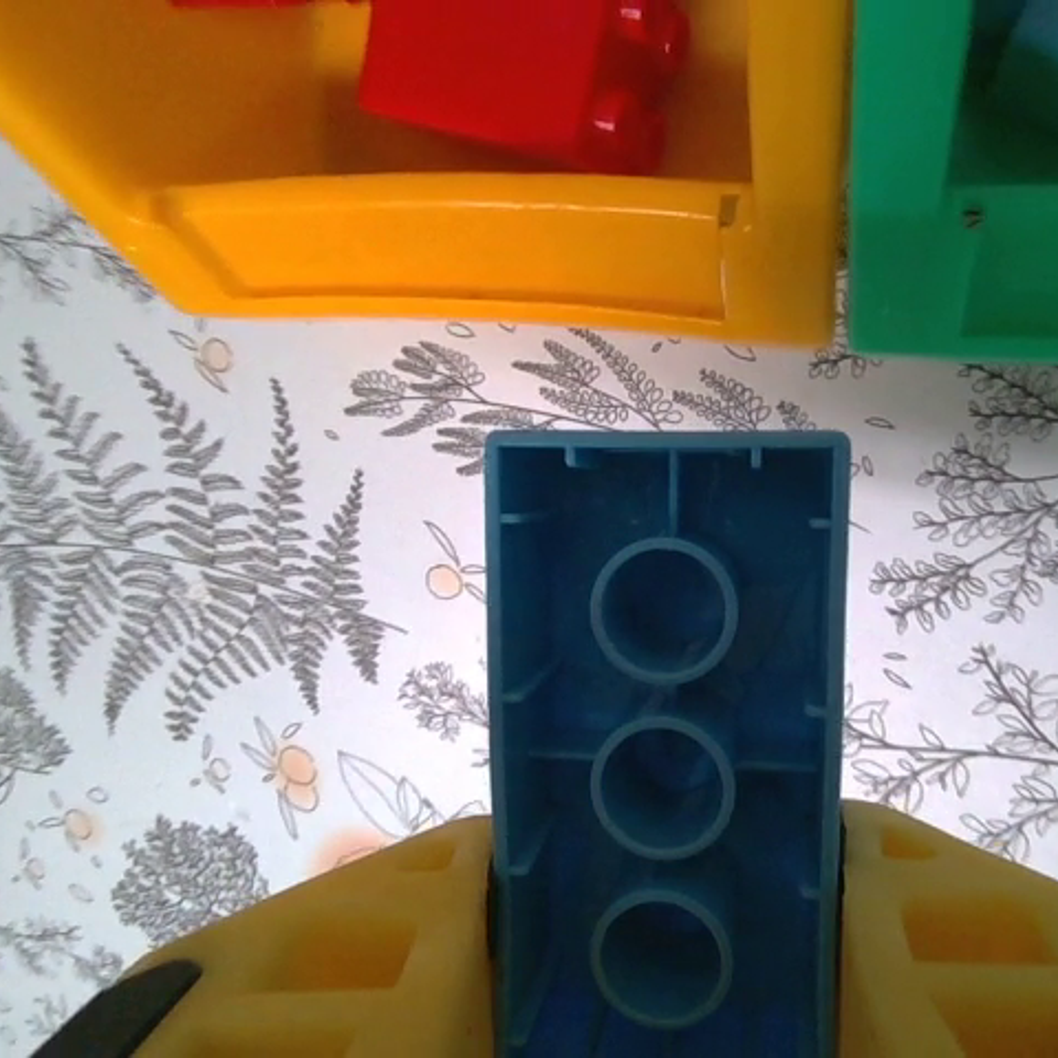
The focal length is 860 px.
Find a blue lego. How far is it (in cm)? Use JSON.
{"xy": [721, 640], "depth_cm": 7.7}
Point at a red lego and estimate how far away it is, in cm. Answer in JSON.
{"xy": [560, 82], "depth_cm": 12.6}
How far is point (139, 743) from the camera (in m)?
0.225
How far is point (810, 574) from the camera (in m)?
0.084
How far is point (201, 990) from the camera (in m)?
0.060
